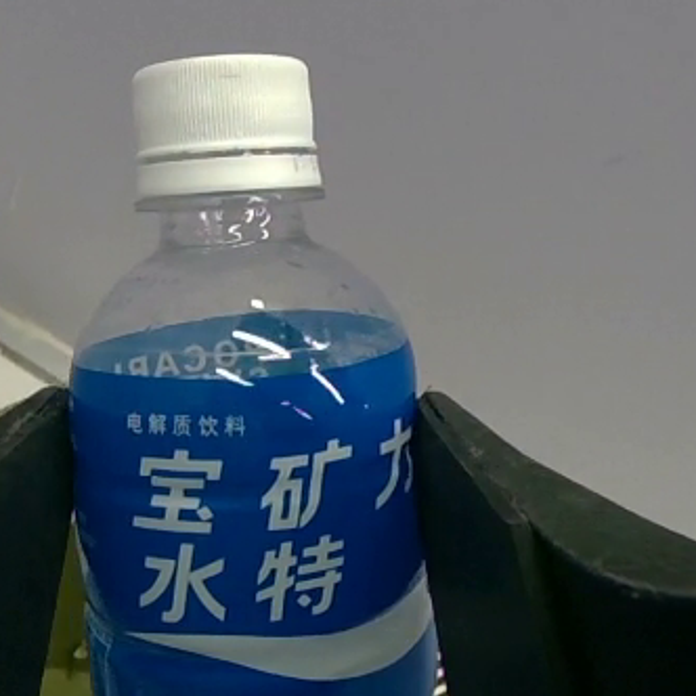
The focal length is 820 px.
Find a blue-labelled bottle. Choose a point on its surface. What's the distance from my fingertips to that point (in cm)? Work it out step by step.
Where the fingertips would meet: pixel (248, 409), depth ≈ 14.9 cm
Blue-labelled bottle: pixel (263, 644), depth ≈ 11.6 cm
Forward = object depth - fingertip depth = 11.6 - 14.9 = -3.3 cm
Right of the fingertips ≈ 0.3 cm
Down from the fingertips ≈ 3.0 cm
Distance = √(forward² + right² + down²) = √((-3.3)² + 0.3² + 3.0²) = 4.5 cm
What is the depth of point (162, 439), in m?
0.115
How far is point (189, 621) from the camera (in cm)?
11.7
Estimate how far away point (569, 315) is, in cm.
45.3
